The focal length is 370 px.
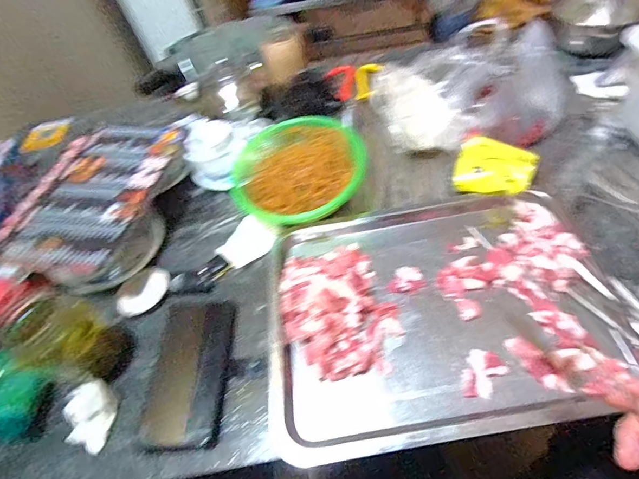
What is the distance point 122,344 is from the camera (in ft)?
1.512

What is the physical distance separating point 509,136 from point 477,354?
13.43 inches

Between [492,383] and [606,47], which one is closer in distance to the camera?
[492,383]

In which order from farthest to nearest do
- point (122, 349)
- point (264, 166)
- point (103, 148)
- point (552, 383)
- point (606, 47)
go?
point (606, 47) > point (103, 148) > point (264, 166) > point (122, 349) > point (552, 383)

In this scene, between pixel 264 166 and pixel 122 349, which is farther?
pixel 264 166

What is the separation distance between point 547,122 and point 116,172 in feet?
2.200

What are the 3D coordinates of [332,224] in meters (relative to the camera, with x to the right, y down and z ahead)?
(0.020, -0.021, 0.529)

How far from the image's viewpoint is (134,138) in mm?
608

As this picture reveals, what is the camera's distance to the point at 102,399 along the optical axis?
42.6 cm

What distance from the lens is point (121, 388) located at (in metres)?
0.441

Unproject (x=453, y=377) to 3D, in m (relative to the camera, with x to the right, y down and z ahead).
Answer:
(0.143, 0.146, 0.386)

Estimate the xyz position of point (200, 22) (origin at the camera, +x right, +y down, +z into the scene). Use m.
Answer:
(-0.402, -0.742, 1.315)

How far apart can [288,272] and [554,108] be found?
511mm

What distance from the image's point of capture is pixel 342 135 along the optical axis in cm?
55.2

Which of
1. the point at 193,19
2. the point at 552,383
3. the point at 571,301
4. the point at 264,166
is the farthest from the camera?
the point at 193,19

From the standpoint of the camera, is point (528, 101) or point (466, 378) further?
point (528, 101)

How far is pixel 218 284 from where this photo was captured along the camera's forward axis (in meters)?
0.505

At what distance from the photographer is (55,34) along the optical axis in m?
1.389

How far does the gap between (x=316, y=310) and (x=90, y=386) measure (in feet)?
0.840

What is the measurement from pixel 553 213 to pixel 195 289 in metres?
0.486

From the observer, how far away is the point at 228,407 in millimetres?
412

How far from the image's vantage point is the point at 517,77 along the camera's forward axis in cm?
56.3

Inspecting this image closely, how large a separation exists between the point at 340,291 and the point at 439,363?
0.437 ft
